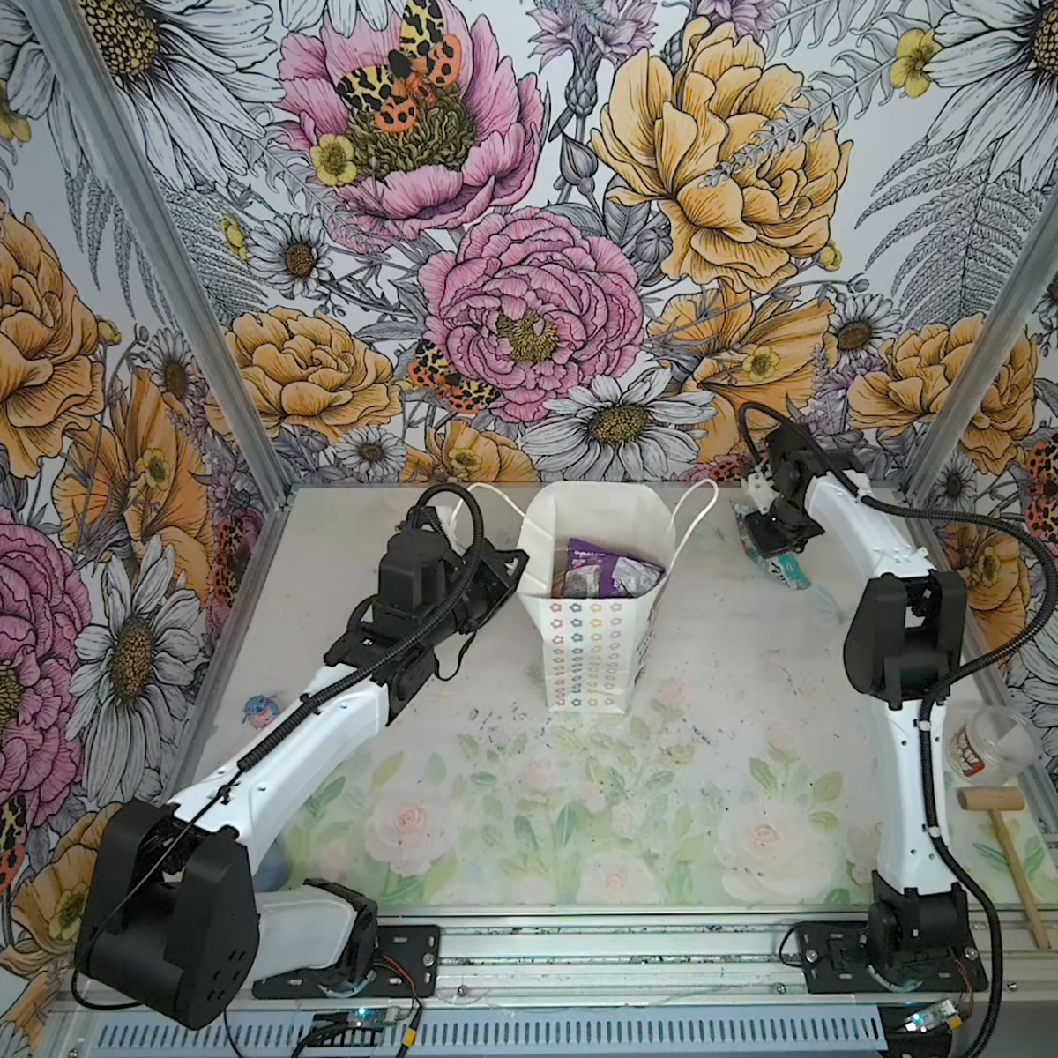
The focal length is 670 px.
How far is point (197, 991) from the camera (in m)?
0.41
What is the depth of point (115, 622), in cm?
83.2
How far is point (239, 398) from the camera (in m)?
1.09
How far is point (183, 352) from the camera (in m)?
0.98
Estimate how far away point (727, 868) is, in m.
0.82
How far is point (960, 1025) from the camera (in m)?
0.72
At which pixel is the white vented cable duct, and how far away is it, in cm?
(751, 1032), 71.9 cm
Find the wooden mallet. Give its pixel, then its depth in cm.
(1019, 875), 81.1 cm
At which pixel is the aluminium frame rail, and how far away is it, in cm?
(631, 956), 77.1 cm
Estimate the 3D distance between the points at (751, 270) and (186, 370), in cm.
84.2
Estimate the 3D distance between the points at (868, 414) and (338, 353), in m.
0.89
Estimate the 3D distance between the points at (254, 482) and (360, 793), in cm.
62.1
